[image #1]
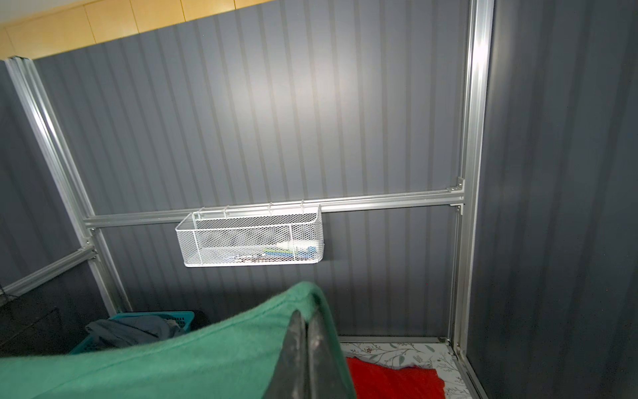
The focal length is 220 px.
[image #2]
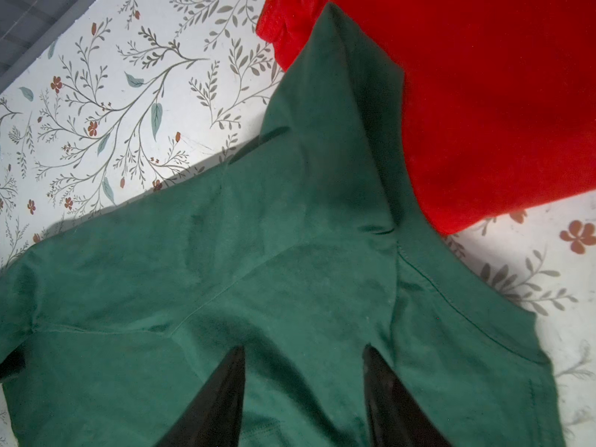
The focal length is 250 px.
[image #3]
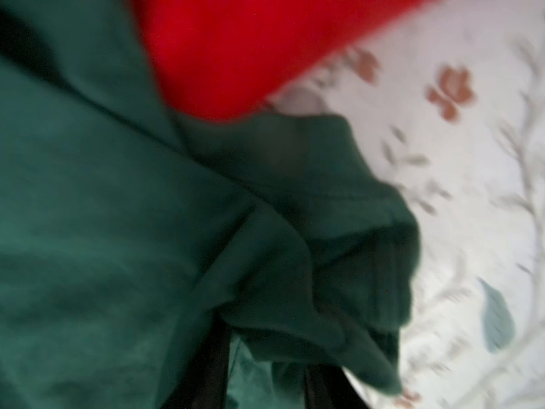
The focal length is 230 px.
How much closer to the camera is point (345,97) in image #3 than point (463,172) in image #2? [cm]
4.4 cm
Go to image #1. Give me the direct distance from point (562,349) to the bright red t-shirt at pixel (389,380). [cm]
~36.8 cm
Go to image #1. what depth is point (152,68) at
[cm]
~60.9 cm
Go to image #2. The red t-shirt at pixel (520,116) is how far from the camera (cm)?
~11.2 cm
